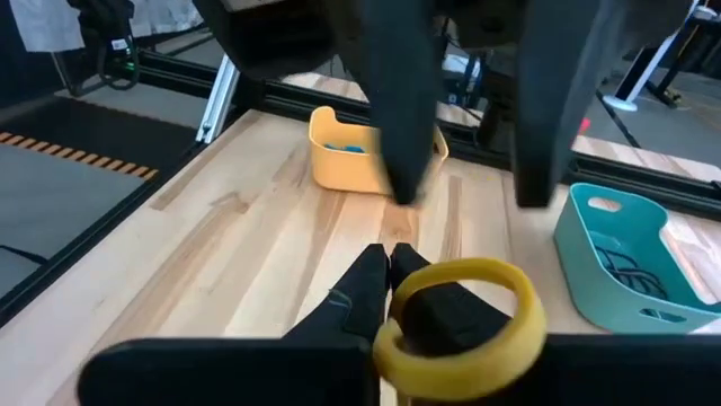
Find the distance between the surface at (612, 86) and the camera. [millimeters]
3488 millimeters
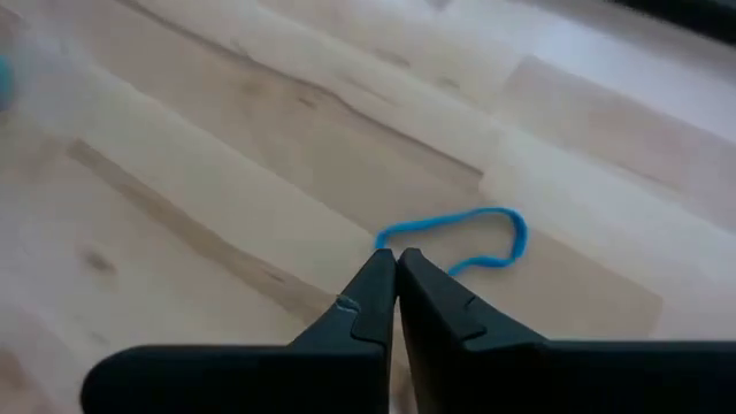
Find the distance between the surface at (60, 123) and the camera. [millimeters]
231 millimeters
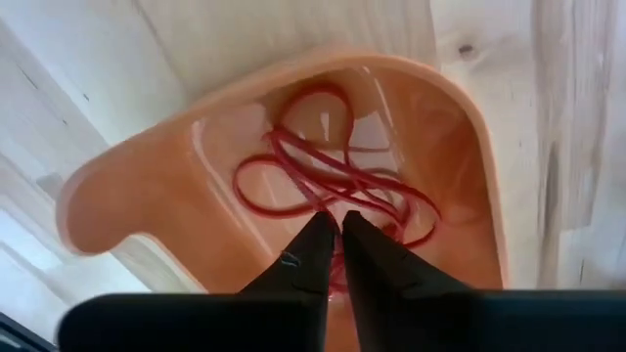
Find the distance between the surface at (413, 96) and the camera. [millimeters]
121 millimeters
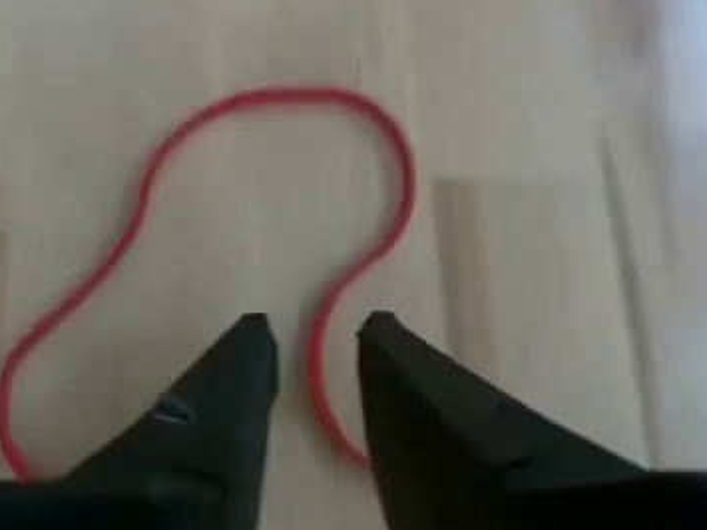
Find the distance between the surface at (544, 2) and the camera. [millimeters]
165 millimeters
